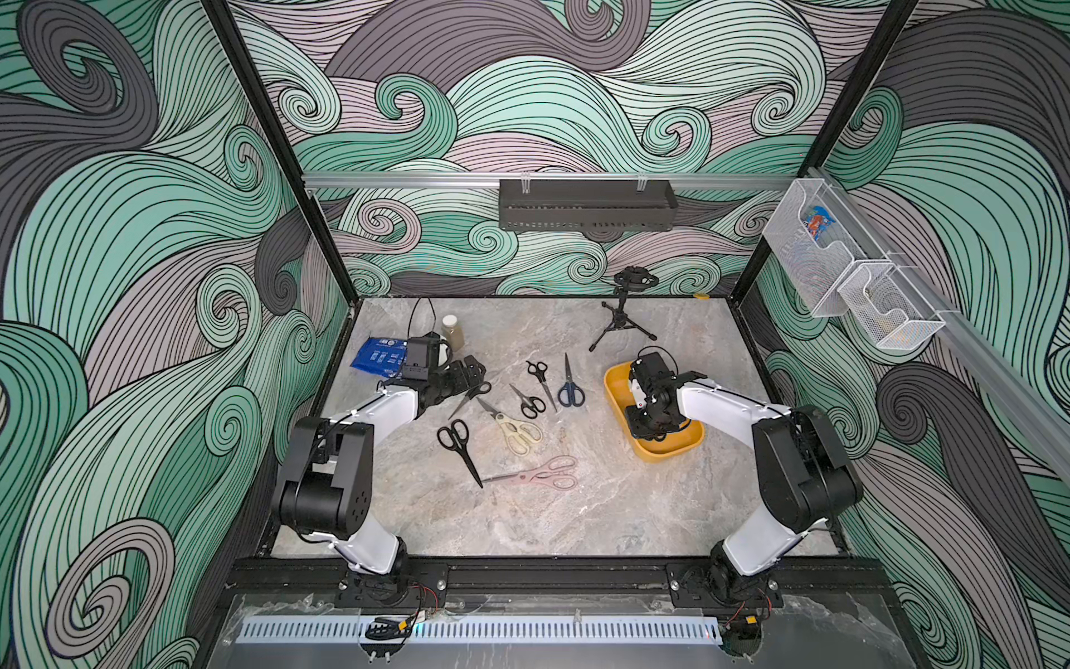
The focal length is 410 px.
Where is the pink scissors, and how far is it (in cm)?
(551, 473), 88.5 cm
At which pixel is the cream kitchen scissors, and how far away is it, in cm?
(518, 435), 93.8 cm
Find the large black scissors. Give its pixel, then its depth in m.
(455, 437), 0.941 m
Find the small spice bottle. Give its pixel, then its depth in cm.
(453, 333), 104.8 cm
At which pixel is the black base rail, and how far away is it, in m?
(310, 580), 0.762 m
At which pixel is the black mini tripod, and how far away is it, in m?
(633, 279), 0.887 m
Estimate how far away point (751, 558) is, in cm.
60.3
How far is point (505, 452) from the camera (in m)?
0.921
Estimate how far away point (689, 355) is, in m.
1.099
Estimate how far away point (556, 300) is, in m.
1.235
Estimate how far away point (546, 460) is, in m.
0.907
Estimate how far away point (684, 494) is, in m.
0.861
